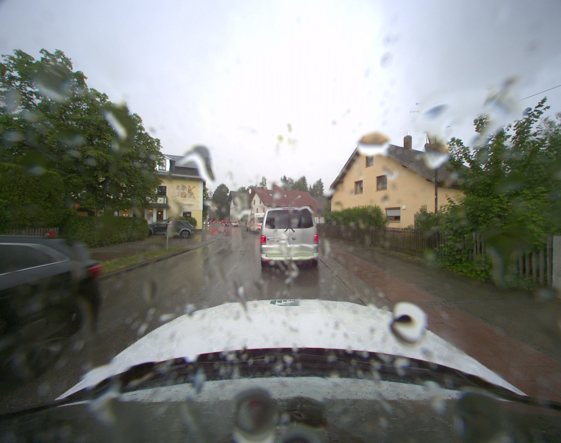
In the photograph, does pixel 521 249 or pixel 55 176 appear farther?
pixel 55 176

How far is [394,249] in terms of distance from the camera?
903cm

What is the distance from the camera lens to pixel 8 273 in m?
2.24

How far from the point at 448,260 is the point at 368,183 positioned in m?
13.6

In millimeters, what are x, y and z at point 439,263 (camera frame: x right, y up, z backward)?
(4547, -1259, -6157)

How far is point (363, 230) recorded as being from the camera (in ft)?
38.0

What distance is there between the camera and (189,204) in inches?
1028

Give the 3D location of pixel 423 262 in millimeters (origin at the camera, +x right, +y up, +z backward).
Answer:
(4481, -1336, -6774)

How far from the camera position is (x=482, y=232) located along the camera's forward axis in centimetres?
513

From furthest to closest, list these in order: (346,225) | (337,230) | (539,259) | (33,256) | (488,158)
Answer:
(337,230), (346,225), (488,158), (539,259), (33,256)

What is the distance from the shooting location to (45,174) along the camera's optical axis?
26.2 ft

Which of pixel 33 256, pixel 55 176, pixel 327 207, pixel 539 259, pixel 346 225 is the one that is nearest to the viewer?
pixel 33 256

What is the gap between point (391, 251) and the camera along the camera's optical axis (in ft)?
29.8

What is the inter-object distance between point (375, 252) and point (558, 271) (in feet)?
17.5

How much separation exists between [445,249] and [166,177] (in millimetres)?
27342

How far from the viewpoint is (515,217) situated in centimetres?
436

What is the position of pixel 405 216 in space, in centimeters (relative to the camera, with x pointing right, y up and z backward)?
(877, 24, -1527)

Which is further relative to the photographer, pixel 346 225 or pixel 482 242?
pixel 346 225

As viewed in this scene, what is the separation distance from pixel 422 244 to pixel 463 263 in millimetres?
1883

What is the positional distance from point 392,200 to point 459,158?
11.0 meters

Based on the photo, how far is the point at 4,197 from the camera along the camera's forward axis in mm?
7190

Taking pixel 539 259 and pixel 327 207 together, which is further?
pixel 327 207

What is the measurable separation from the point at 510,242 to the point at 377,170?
47.0 ft
